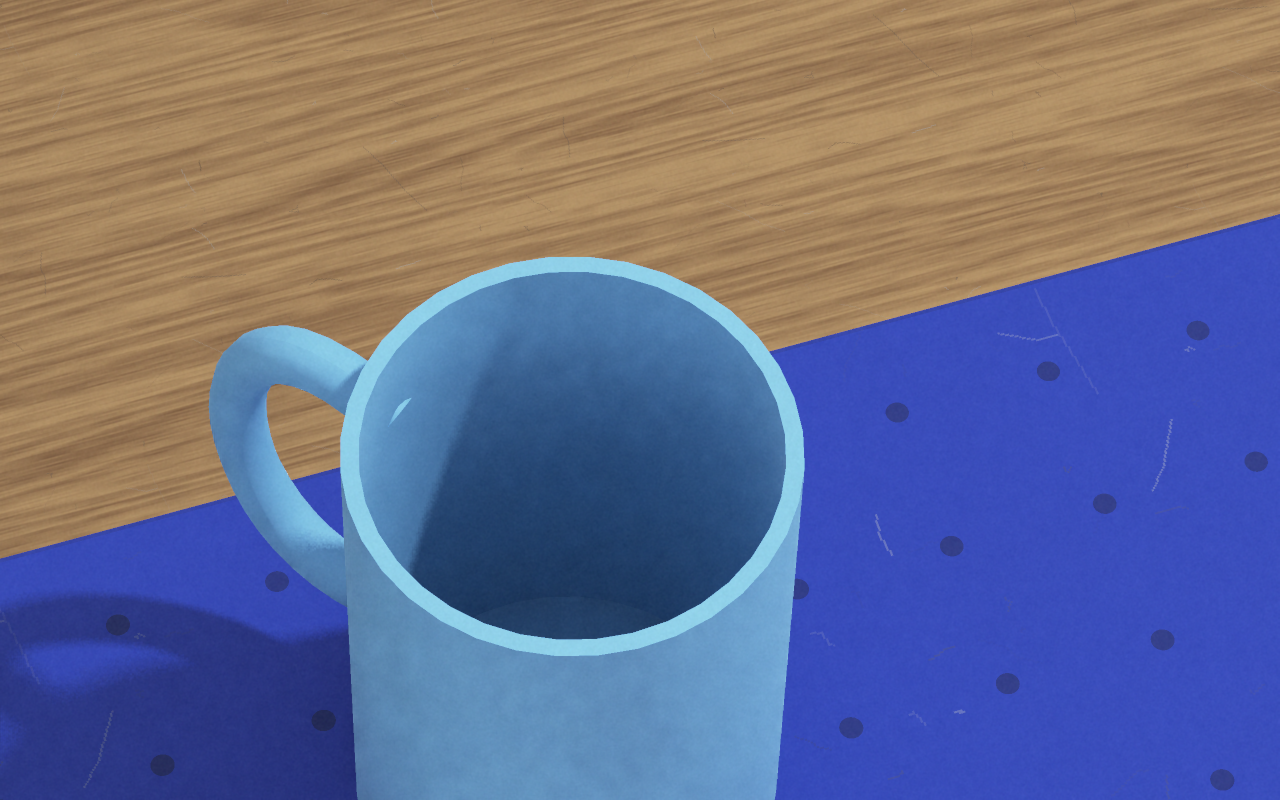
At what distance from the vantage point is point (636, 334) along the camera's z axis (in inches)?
37.39

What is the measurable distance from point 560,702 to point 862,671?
0.128 m

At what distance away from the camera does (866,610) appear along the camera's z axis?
103.5 centimetres

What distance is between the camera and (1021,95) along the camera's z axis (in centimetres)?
217.2

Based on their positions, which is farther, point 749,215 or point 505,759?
point 749,215

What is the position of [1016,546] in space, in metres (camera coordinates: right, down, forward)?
(0.070, 0.027, 1.043)

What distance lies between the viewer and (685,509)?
99.0cm

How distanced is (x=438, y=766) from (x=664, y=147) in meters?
1.221

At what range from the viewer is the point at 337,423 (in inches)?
82.26

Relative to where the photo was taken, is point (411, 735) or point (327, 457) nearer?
point (411, 735)

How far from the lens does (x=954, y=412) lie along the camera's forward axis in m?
1.057

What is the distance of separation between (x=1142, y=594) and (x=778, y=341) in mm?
1076

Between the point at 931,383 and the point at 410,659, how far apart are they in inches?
6.82

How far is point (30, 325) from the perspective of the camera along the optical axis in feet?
6.919

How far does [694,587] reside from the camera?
1011mm

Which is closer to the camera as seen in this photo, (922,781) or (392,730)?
(392,730)

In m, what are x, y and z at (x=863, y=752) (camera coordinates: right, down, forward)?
(0.040, 0.064, 1.020)

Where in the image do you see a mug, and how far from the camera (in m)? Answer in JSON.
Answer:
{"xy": [545, 522], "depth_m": 1.007}
